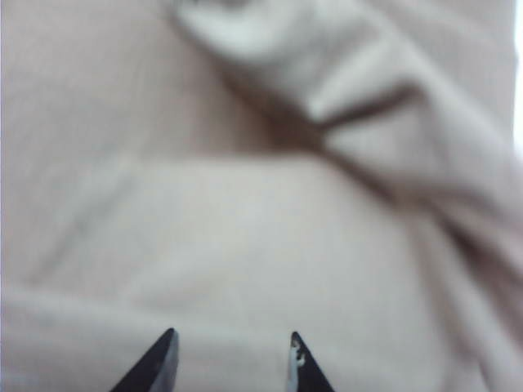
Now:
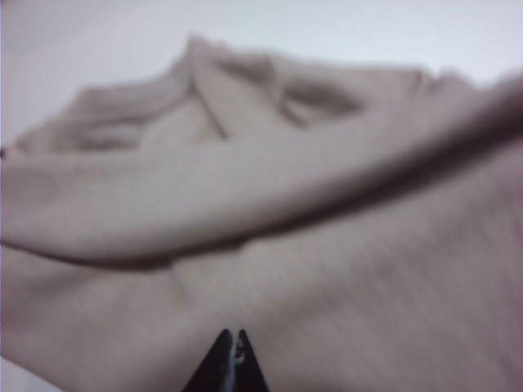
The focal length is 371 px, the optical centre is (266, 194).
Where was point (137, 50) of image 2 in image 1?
out of view
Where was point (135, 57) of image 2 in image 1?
out of view
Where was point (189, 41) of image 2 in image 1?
out of view
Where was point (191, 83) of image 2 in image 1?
out of view
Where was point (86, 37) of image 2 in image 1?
out of view
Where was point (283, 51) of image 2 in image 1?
out of view
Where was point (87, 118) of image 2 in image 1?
out of view
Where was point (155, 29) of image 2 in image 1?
out of view
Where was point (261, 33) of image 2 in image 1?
out of view
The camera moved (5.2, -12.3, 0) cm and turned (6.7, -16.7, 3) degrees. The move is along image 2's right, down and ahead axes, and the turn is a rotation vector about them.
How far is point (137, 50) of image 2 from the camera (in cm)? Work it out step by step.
Match in image 1: out of view, so can't triangulate
Estimated depth ≈ 29.1 cm
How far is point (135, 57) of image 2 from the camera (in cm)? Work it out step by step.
Match in image 1: out of view, so can't triangulate
Estimated depth ≈ 29.0 cm
